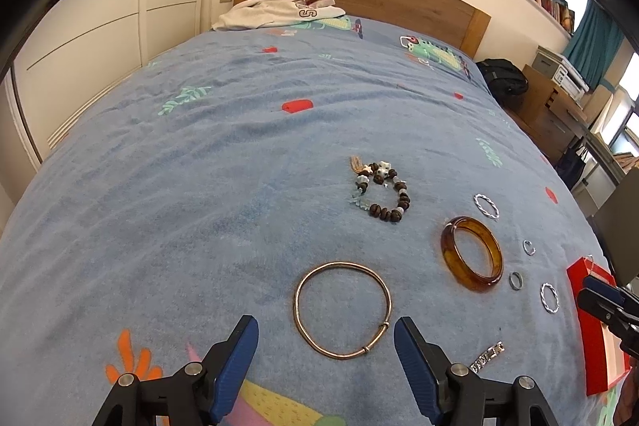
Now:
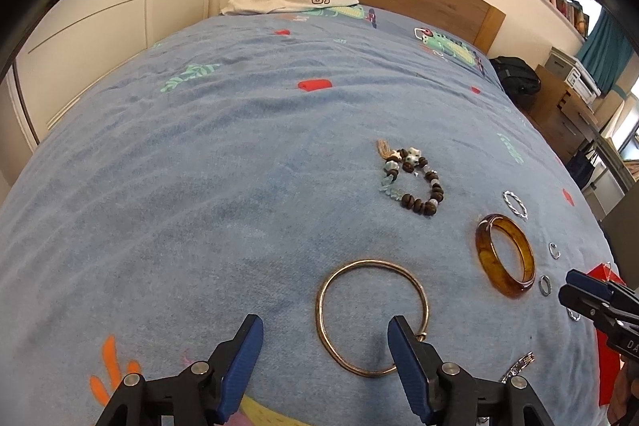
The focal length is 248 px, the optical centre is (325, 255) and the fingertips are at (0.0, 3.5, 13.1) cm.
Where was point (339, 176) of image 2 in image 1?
[313, 191]
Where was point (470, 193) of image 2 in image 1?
[437, 199]
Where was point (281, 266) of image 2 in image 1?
[264, 268]
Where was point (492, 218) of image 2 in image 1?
[458, 221]
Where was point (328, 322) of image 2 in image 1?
[303, 314]
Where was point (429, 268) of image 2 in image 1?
[392, 268]
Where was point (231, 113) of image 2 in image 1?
[222, 139]
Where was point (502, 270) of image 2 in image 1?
[465, 267]
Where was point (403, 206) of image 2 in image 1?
[371, 215]
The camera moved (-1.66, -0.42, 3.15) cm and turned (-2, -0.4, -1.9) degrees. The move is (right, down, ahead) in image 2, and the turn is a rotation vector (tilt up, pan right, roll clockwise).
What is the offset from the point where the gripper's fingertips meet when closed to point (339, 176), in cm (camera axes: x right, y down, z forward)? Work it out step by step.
Same point in image 1: (313, 191)
Lens distortion: small
With the camera's turn undone = (313, 191) rotated by (2, 0.4, 1.9) degrees = (317, 181)
Disparity in x = 317 - 339 = -22 px
Pixels from centre = 317 - 325 = -8 px
Depth = (focal length · move right - pixels from centre · move ahead) / disparity = (248 · (-1.66) - (-8) · 3.15) / (-22) = (-411.68 - (-25.2)) / (-22) = -386.48 / (-22) = 17.6 cm
Right of the camera ≈ 1.0 cm
Down from the camera ≈ -5.9 cm
From the fingertips = (right, down, depth) - fingertips = (1.0, -5.9, 17.6) - (0.0, 3.5, 13.1) = (1.0, -9.4, 4.5) cm
Between the fingers? no
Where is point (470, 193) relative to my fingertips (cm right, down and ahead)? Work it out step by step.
Same point in image 1: (437, 199)
Lens distortion: too large to triangulate
Estimated depth ≈ 20.5 cm
Right of the camera ≈ 13.9 cm
Down from the camera ≈ -6.0 cm
From the fingertips = (right, down, depth) - fingertips = (13.9, -6.0, 20.5) - (0.0, 3.5, 13.1) = (13.9, -9.5, 7.4) cm
Between the fingers? no
